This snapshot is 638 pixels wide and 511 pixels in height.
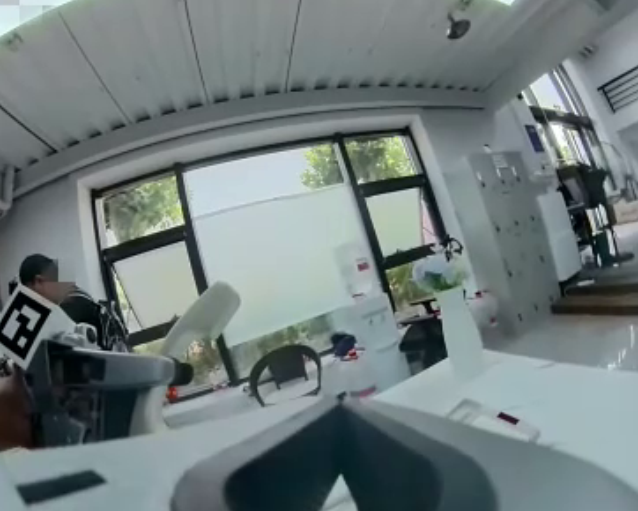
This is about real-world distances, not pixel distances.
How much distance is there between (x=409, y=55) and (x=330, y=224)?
1.89 metres

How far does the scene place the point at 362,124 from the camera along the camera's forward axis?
2.79m

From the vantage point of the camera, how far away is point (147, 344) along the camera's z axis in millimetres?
2280

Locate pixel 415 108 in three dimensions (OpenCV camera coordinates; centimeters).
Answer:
(108.8, -175.1, 280.4)

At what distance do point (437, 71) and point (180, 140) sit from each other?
2766 mm

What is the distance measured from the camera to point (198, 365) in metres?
2.32

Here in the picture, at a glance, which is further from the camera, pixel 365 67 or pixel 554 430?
pixel 365 67

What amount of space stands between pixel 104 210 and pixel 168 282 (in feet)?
3.43

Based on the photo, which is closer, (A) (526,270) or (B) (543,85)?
(A) (526,270)

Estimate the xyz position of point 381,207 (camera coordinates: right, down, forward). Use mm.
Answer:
(689, -547, 2898)

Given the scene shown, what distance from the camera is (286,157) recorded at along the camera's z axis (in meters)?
2.80

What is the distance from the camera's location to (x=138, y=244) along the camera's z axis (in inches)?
93.22

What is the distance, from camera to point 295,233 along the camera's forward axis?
2.68m

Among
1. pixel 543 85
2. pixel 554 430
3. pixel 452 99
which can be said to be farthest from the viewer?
pixel 543 85

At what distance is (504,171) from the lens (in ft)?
7.74

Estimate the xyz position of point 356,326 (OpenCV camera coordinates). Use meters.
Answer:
(0.296, 0.569, 2.053)

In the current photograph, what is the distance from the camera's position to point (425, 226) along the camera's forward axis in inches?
116.92

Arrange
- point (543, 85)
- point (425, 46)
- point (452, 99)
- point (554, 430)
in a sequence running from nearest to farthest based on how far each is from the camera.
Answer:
point (554, 430), point (425, 46), point (452, 99), point (543, 85)

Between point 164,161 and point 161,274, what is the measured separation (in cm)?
108.0

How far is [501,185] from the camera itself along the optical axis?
2308 millimetres

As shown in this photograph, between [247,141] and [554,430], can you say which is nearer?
[554,430]

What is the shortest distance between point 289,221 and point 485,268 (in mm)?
2041

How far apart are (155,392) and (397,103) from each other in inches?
126.68
